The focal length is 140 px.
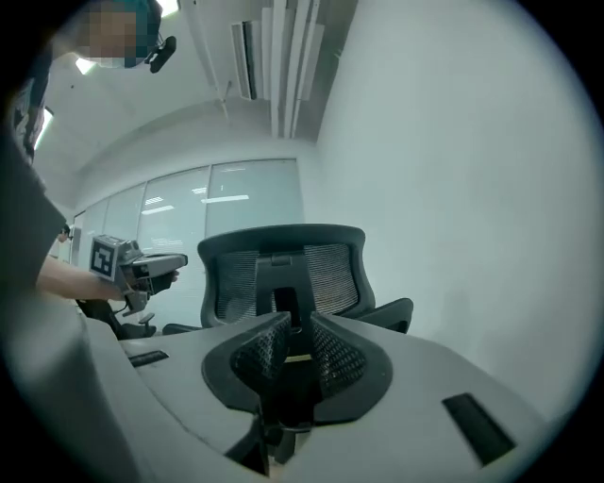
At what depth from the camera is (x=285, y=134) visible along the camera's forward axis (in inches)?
62.15

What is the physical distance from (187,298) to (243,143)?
6.317 ft

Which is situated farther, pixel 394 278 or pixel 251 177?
pixel 251 177

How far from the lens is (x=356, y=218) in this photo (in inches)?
37.36

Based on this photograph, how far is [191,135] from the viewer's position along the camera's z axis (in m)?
1.44

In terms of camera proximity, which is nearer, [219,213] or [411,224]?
[411,224]

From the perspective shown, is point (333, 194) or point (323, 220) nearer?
point (333, 194)

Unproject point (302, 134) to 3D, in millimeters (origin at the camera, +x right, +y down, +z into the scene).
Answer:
(-3, -1440, 1671)

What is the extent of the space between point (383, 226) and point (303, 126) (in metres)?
1.88

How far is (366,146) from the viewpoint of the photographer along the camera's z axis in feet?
2.35

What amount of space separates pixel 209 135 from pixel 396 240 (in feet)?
7.92

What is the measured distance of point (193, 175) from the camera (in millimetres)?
1394

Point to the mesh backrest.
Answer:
(283, 269)

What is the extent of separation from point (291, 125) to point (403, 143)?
1509 millimetres

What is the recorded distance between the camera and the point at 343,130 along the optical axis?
937mm

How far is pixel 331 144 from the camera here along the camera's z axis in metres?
1.21

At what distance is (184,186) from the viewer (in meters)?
1.36

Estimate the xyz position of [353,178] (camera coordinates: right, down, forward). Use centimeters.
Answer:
(35.7, -43.5, 92.7)
